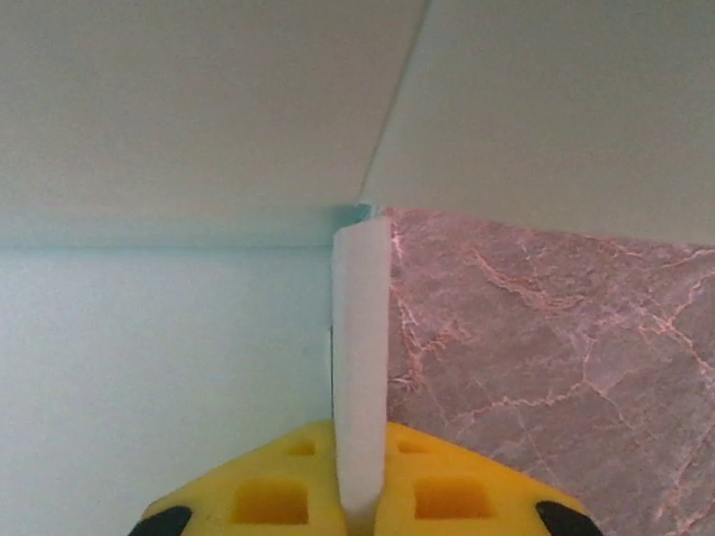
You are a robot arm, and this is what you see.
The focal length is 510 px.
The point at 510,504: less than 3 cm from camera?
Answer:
no
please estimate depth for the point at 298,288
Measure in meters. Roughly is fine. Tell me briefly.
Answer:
The depth of the point at 298,288 is 0.11 m.
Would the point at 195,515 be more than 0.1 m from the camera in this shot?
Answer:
no
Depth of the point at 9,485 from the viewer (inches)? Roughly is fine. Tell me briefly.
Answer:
Looking through the camera, the point at 9,485 is about 4 in away.
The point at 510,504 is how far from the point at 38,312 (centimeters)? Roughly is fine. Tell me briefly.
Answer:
Straight-line distance, the point at 38,312 to the point at 510,504: 10 cm.
